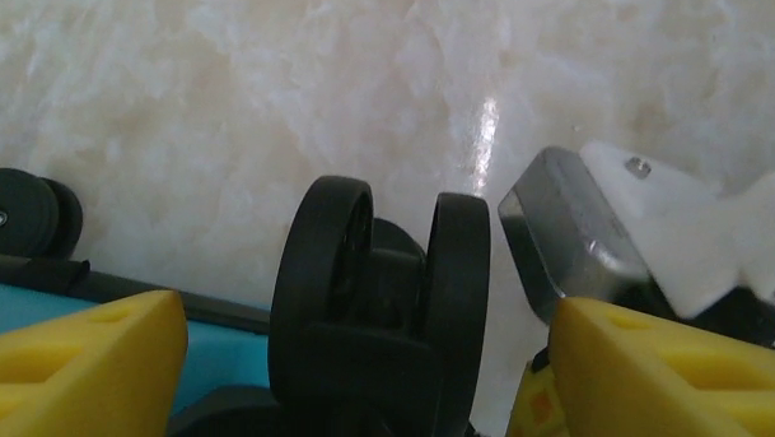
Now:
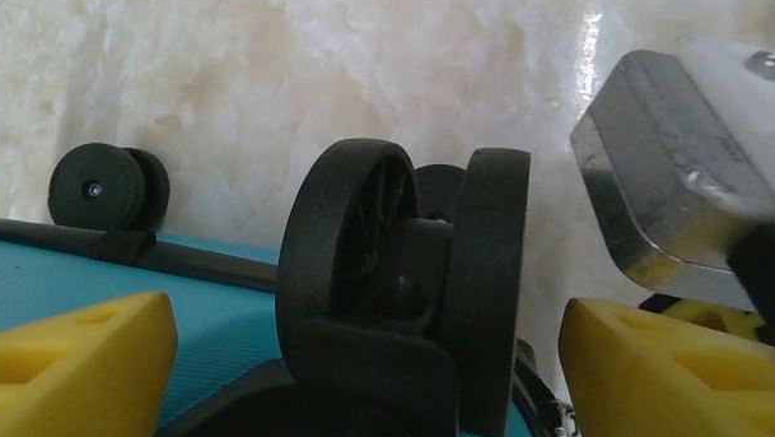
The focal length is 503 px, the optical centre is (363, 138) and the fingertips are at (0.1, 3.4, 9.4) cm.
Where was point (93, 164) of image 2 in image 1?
[3, 190]
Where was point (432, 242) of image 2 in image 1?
[401, 268]
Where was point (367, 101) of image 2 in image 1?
[302, 153]
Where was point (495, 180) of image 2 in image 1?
[465, 216]
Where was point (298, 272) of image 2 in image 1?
[297, 284]
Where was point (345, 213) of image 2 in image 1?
[341, 235]
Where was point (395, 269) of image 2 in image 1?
[373, 288]
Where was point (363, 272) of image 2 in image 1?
[342, 292]
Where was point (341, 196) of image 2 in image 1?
[336, 221]
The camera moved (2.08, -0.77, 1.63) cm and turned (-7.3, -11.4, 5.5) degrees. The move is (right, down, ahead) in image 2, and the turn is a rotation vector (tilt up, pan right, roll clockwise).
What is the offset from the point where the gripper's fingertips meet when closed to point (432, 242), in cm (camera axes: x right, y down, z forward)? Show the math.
Same point in image 1: (401, 268)
Lens distortion: small
Corrected for the turn = (401, 268) rotated by (7.3, 11.4, -5.5) degrees = (512, 196)
Parallax in x = 512 - 432 = 80 px
Pixels from centre = 512 - 363 = 149 px
Depth = (focal length * move right - pixels from centre * move ahead) / parallax = (503 * 2.08 - 149 * 1.63) / 80 = (1046.24 - 242.87) / 80 = 803.37 / 80 = 10.0 cm
Right of the camera = (x - centre x) * depth / focal length = (432 - 363) * 10.0 / 503 = 1.4 cm
Down from the camera = (y - centre y) * depth / focal length = (242 - 138) * 10.0 / 503 = 2.1 cm
From the fingertips = (right, down, depth) - fingertips = (1.4, 2.1, 10.0) - (0.1, 3.4, 9.4) = (1.3, -1.3, 0.6) cm
Would closing now pinch that exact spot? maybe
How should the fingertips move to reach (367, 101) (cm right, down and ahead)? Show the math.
Same point in image 1: (302, 153)
Lens distortion: small
Corrected for the turn = (302, 153) rotated by (7.3, 11.4, -5.5) degrees = (401, 90)
Parallax in x = 401 - 367 = 34 px
Pixels from centre = 401 - 363 = 38 px
Depth = (focal length * move right - pixels from centre * move ahead) / parallax = (503 * 2.08 - 38 * 1.63) / 34 = (1046.24 - 61.94) / 34 = 984.3 / 34 = 28.9 cm
Right of the camera = (x - centre x) * depth / focal length = (367 - 363) * 28.9 / 503 = 0.2 cm
Down from the camera = (y - centre y) * depth / focal length = (101 - 138) * 28.9 / 503 = -2.1 cm
From the fingertips = (right, down, depth) - fingertips = (0.2, -2.1, 28.9) - (0.1, 3.4, 9.4) = (0.1, -5.5, 19.5) cm
Would closing now pinch that exact spot? no
